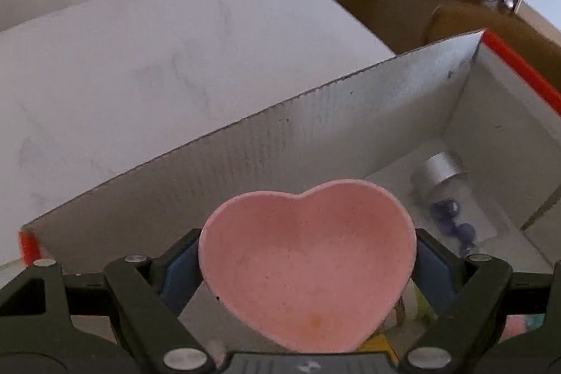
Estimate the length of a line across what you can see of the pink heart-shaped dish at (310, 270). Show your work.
Actual span ≈ 6.7 cm
Edges: (207, 284), (416, 256)
Span in pixels = sqrt((416 - 207)^2 + (284 - 256)^2) = 211 px
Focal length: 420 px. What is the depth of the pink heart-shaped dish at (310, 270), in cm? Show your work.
Depth = focal length * actual span / span in pixels = 420 * 6.7 / 211 = 13.3 cm
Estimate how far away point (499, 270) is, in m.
0.10
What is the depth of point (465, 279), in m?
0.10
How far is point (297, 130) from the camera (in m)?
0.21
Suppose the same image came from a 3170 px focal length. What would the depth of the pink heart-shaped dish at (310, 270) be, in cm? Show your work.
Depth = focal length * actual span / span in pixels = 3170 * 6.7 / 211 = 100.7 cm
